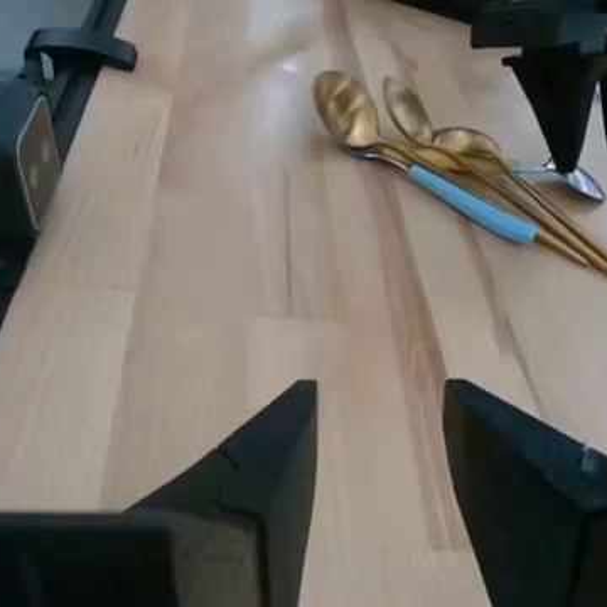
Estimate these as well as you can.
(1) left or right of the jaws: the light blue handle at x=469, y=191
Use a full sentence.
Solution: With respect to the fingers, the light blue handle at x=469, y=191 is located on the right.
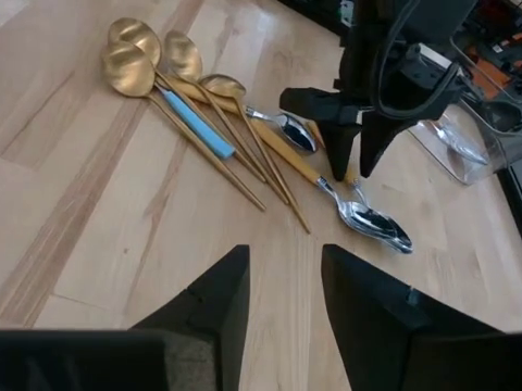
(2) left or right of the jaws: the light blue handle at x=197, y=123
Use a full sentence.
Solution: With respect to the fingers, the light blue handle at x=197, y=123 is located on the left.
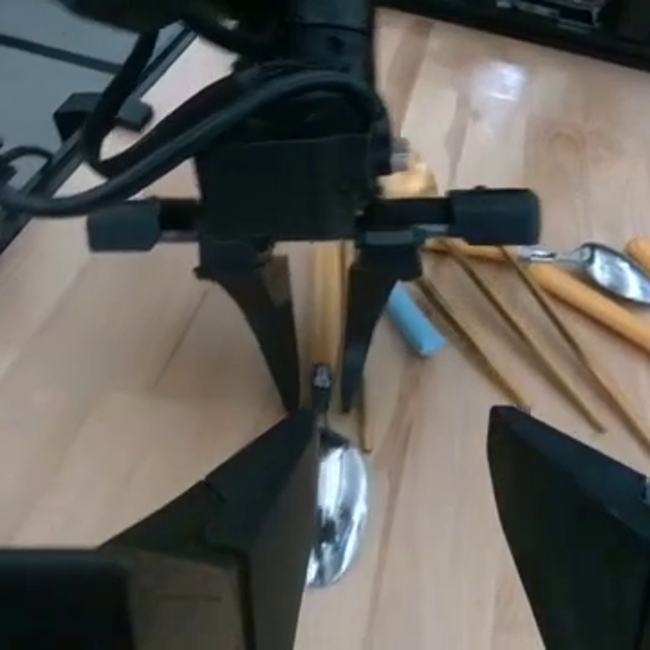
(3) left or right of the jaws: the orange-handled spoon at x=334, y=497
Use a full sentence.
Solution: With respect to the fingers, the orange-handled spoon at x=334, y=497 is located on the left.
